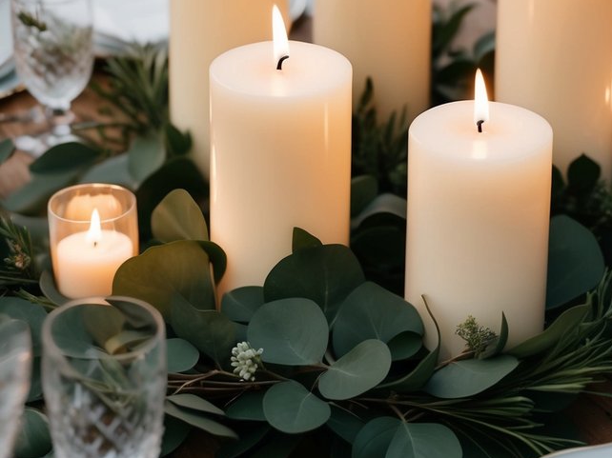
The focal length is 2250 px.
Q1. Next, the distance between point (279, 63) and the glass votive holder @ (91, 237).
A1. about 0.5 feet

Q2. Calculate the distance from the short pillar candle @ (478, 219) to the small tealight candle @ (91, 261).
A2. about 0.7 feet

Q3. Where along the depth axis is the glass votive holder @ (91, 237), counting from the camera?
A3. about 4.1 feet

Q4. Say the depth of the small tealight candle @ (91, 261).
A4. about 4.1 feet

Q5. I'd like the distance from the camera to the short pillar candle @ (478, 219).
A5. about 3.8 feet

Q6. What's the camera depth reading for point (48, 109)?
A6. about 5.0 feet

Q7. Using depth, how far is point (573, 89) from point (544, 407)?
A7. about 0.7 feet

